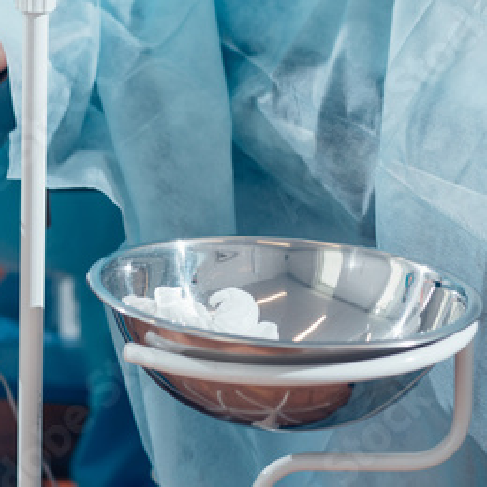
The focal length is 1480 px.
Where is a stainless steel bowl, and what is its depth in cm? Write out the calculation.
Pixel: (302, 313)
Edge pixels: (92, 287), (463, 328)
Span in the image = sqrt((463 - 92)^2 + (328 - 287)^2) = 373 px
Actual span ≈ 30.0 cm
Depth = focal length * actual span / span in the image = 1480 * 30.0 / 373 = 119.0 cm
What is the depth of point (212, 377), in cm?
105.1
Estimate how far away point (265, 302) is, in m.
1.227
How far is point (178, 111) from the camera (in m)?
1.282
